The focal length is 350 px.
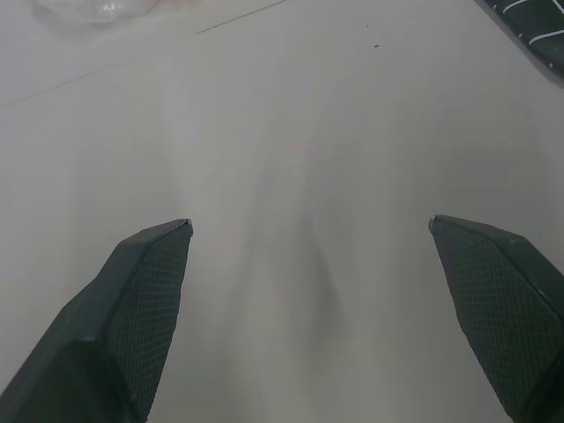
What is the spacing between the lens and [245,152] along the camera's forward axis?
0.642 ft

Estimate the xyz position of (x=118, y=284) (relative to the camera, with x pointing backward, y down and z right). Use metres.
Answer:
(-0.062, 0.013, -0.029)

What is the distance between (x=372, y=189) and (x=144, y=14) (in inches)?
9.67

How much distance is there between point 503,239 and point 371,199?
100mm

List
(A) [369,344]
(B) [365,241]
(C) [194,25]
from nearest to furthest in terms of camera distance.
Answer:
(A) [369,344] → (B) [365,241] → (C) [194,25]

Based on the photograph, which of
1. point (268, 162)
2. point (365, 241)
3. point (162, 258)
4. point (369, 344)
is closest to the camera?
point (162, 258)

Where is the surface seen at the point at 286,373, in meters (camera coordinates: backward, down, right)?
(-0.134, 0.063, 0.002)

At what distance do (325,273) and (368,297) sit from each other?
2.1 cm

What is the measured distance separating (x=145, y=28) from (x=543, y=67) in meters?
0.283

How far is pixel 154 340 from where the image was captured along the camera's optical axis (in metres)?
0.071

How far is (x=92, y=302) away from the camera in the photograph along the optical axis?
0.194 feet

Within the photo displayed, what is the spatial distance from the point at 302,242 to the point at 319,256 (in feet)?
0.035

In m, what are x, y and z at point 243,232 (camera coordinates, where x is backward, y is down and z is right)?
(-0.170, 0.011, -0.018)

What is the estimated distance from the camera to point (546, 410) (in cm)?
5.7

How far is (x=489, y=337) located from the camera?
0.073 meters

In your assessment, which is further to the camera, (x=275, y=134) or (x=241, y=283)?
(x=275, y=134)

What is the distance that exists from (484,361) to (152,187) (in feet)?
0.554

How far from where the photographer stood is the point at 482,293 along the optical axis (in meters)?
0.075

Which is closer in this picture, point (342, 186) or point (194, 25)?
point (342, 186)

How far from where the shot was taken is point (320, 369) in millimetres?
134

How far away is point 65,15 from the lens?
29.2 cm

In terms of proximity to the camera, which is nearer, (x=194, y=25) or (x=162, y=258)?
(x=162, y=258)

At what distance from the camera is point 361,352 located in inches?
5.28
